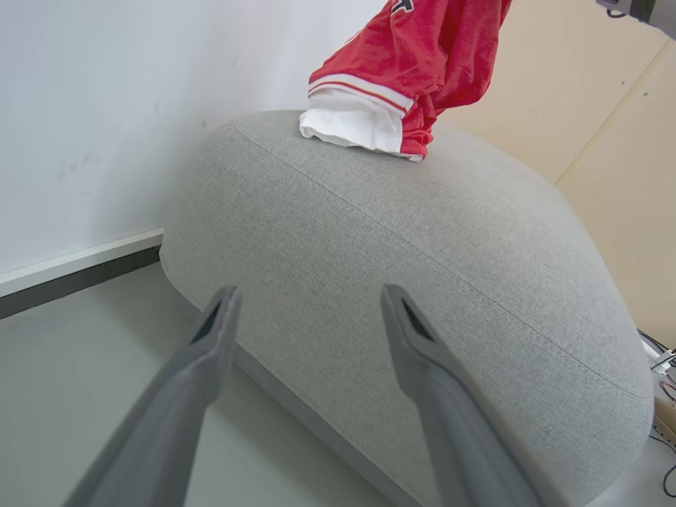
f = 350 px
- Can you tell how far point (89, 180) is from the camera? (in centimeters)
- Approximately 40.9 centimeters.
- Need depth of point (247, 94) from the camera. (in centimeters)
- I'd say 57.2 centimeters.
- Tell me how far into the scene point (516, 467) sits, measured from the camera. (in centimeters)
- Close to 5.5 centimeters.
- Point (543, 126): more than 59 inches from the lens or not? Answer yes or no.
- No.
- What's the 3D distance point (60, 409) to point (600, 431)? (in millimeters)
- That's roughly 537 millimeters.
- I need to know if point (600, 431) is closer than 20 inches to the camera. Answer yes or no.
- Yes.
